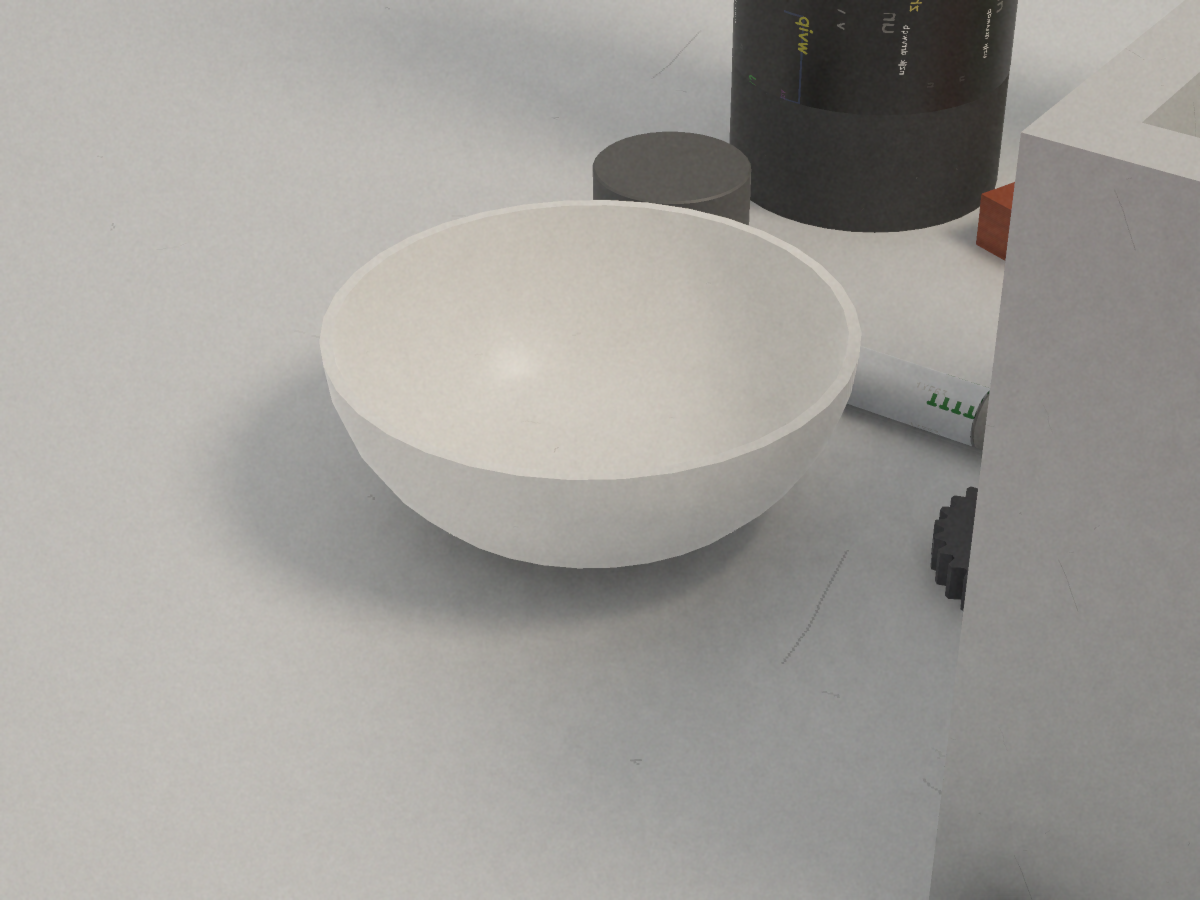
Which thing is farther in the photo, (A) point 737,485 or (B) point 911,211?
(B) point 911,211

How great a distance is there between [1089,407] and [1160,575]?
0.03 m

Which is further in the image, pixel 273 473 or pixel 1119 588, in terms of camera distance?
pixel 273 473

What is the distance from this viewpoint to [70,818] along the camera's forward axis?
0.44 metres

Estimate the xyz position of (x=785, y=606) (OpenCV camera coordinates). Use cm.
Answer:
(4.4, 3.7, 49.4)

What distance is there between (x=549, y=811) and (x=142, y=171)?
33.1 cm

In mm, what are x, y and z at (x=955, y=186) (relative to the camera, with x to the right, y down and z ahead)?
(111, -82, 647)

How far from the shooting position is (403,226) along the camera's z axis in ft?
2.14

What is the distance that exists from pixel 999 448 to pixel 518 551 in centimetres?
15.6

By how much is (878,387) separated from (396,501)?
13.1 centimetres

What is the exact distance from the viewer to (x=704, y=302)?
556 mm

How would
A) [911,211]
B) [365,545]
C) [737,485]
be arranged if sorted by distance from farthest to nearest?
[911,211] → [365,545] → [737,485]

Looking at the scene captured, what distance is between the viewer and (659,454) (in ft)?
1.77

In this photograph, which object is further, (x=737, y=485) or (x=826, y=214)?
(x=826, y=214)

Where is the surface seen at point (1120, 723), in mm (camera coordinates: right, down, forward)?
(91, 48, 362)

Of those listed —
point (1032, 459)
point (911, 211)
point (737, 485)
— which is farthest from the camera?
point (911, 211)

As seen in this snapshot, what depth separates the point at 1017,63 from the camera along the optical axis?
2.470ft

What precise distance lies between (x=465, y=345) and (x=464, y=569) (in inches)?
2.93

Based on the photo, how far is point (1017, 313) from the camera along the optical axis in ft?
1.10

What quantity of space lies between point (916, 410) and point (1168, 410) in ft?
0.73

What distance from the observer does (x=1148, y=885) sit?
37.6 cm

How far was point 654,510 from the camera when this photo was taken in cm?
45.9

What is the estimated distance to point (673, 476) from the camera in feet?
1.49
